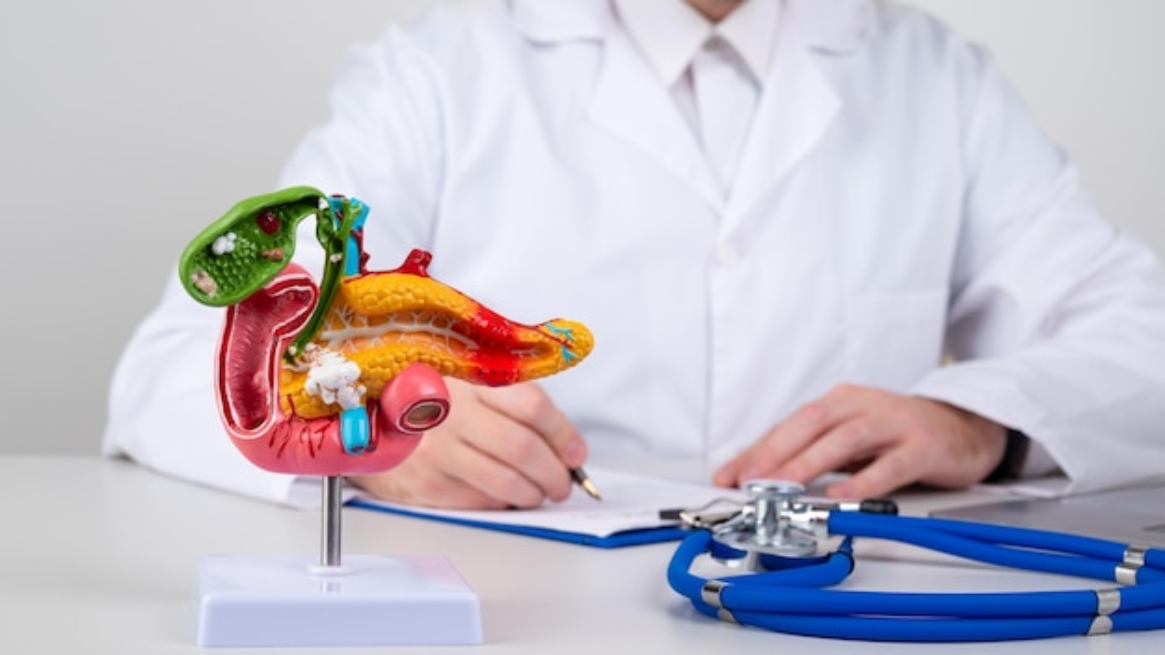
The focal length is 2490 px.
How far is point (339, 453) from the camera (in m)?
1.293
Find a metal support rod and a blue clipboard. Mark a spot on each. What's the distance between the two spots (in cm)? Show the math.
Metal support rod: at (332, 521), depth ≈ 132.4 cm
Blue clipboard: at (542, 533), depth ≈ 156.1 cm
Gap in the image plane ≈ 11.1 cm
Depth gap = 156.1 − 132.4 = 23.7 cm
Distance = √(gap in the image plane² + depth gap²) = √(11.1² + 23.7²) = 26.2 cm
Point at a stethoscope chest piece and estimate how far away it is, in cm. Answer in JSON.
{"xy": [767, 521], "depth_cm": 145.9}
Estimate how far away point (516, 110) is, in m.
2.160
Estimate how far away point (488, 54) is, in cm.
219.1
